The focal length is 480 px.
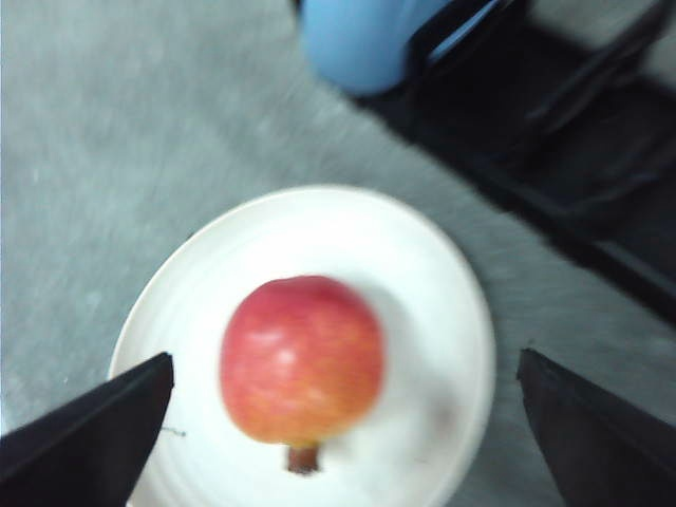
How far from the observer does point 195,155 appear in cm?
35.5

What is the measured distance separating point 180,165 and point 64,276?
110mm

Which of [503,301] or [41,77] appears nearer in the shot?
[503,301]

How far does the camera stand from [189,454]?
0.251 m

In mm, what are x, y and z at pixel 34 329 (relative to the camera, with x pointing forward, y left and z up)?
(318, 207, -51)

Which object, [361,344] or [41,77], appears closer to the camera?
[361,344]

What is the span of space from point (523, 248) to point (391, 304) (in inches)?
3.12

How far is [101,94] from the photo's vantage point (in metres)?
0.412

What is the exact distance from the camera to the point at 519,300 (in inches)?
9.97

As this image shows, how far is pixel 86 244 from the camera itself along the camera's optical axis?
340 mm

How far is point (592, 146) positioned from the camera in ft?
0.855

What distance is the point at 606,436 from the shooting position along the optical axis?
0.084m

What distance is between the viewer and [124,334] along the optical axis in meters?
0.274

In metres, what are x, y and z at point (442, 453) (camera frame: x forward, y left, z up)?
(0.215, -0.042, -0.090)

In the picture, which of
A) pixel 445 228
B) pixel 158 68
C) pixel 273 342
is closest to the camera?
pixel 273 342

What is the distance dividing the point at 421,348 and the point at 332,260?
76 mm

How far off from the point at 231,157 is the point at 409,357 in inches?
7.67

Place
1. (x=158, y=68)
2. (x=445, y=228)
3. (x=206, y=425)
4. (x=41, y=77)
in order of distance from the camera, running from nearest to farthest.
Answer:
(x=206, y=425)
(x=445, y=228)
(x=158, y=68)
(x=41, y=77)

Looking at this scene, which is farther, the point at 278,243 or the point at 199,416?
the point at 278,243

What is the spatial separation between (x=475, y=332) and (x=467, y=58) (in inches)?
6.96

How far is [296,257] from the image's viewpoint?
0.967 feet

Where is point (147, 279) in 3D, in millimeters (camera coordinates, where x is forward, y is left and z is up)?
(316, 132, -18)

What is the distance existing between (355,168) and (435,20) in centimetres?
10.3
